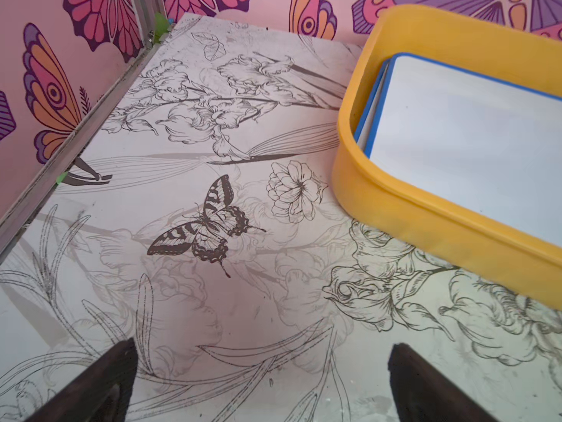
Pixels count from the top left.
(1) Would point (533, 289) be more than 300 millimeters from the camera in this shot? True or false?
Solution: False.
(2) How far off is point (327, 240) from point (337, 324)? A rough figure will do. Use a full sentence.
Solution: Going straight from point (337, 324) to point (327, 240) covers 61 millimeters.
(3) What's the distance to point (417, 163) from the camera position? A rough figure will do. Use a full sentence.
Solution: Point (417, 163) sits 222 millimeters from the camera.
(4) how far is point (417, 163) from point (533, 289) in real life
A rough figure will do. Use a full sentence.
Solution: From point (533, 289) to point (417, 163) it is 110 millimeters.
